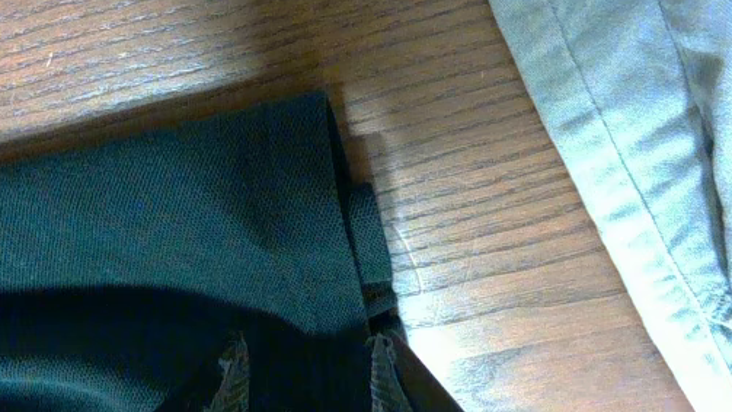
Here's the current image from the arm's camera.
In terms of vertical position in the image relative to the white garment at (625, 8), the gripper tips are further down.
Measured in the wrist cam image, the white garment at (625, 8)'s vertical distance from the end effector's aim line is 65 mm up.
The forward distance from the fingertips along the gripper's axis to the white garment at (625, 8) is 46 mm.
